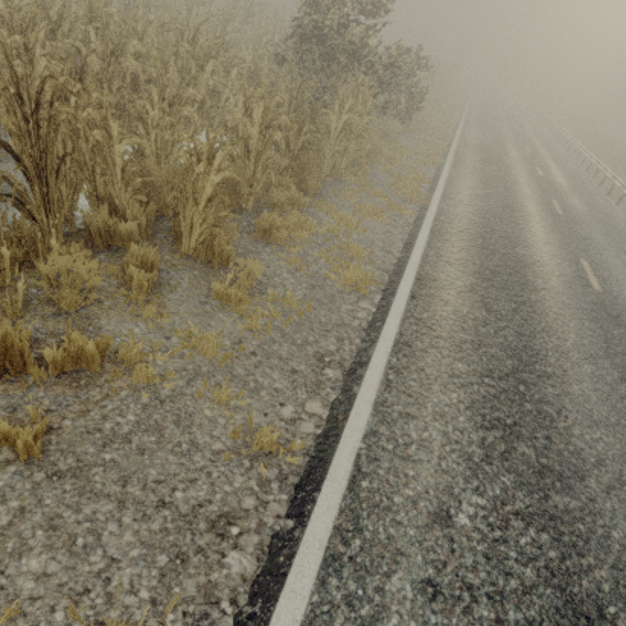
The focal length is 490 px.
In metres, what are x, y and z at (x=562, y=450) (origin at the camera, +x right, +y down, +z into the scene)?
(2.56, 1.41, 4.78)

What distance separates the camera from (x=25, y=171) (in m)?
4.95

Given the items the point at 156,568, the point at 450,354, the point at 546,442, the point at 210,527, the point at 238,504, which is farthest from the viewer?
the point at 450,354

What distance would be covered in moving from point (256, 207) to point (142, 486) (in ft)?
18.5

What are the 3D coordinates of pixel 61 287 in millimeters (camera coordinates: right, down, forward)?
(-2255, -211, 4512)

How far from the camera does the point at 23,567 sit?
2.66 m

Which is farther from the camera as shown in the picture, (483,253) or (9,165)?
(483,253)

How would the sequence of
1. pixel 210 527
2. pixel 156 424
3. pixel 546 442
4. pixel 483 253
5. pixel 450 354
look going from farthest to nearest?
pixel 483 253 → pixel 450 354 → pixel 546 442 → pixel 156 424 → pixel 210 527

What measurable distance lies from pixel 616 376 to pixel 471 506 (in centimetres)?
410

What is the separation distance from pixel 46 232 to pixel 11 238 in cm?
42

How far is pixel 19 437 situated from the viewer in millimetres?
3188

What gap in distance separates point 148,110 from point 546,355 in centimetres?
657

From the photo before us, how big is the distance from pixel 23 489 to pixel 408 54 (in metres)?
19.0

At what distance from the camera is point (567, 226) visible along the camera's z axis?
534 inches

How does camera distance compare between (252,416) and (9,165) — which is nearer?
(252,416)

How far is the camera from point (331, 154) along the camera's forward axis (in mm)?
10693

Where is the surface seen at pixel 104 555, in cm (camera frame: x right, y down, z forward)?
(-126, 147, 284)

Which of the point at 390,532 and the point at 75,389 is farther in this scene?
the point at 75,389

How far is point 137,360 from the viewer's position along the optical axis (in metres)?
4.26

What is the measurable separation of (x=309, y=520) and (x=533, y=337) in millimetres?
4867

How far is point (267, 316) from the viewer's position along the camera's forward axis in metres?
5.60
